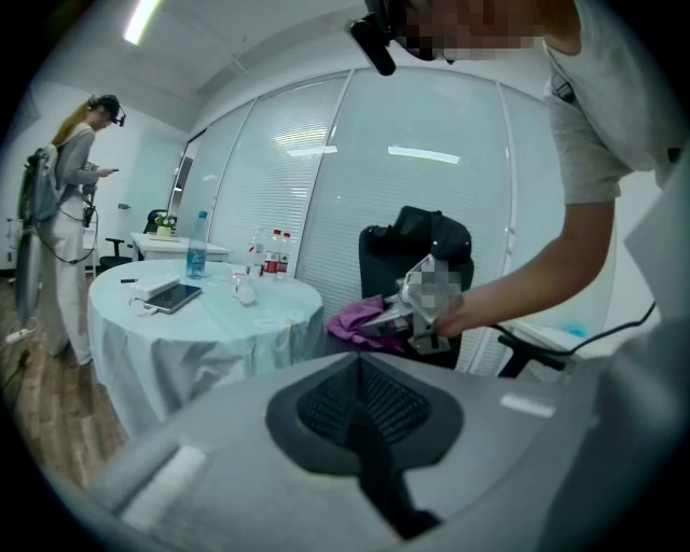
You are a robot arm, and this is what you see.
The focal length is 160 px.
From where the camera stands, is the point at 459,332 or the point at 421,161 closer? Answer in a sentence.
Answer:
It looks like the point at 459,332 is nearer.
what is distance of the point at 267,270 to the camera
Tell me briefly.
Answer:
Somewhere near 70.1 cm.
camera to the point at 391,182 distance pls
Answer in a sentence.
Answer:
I'd say 79.9 cm.
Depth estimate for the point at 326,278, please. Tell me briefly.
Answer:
92.0 cm from the camera.
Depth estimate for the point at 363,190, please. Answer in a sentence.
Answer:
I'd say 84.4 cm.
